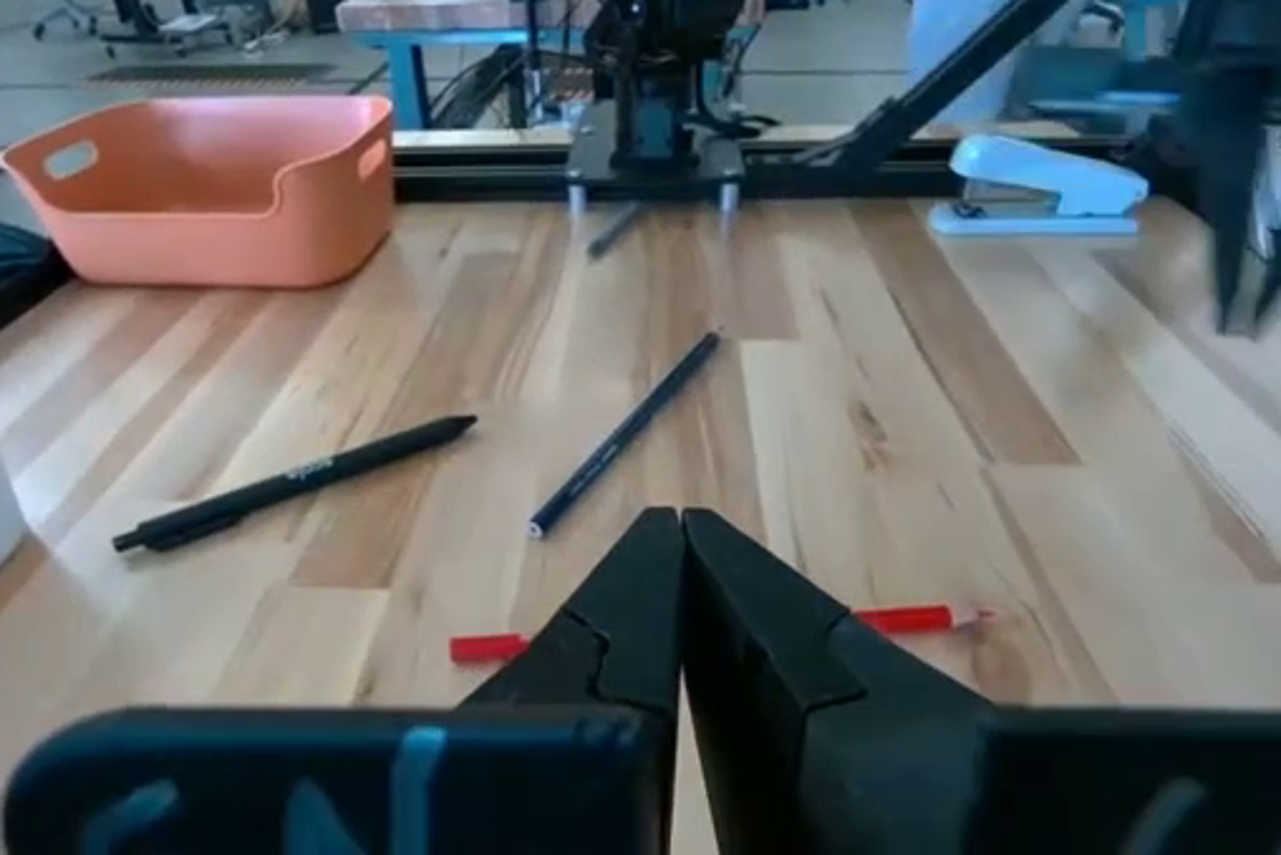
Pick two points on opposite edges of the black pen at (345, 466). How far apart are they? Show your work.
Actual size ~ 14.4 cm
Endpoints: (118, 549), (474, 420)
Size in pixels = sqrt((474 - 118)**2 + (549 - 420)**2) = 379 px
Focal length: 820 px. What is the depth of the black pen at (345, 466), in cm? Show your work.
Distance from the camera = focal length * actual size / size in pixels = 820 * 14.4 / 379 = 31.2 cm
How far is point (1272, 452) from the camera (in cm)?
33.4
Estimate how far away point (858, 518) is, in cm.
31.0
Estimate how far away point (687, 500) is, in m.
0.32
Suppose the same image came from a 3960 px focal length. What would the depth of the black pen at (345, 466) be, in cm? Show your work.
Distance from the camera = focal length * actual size / size in pixels = 3960 * 14.4 / 379 = 150.5 cm
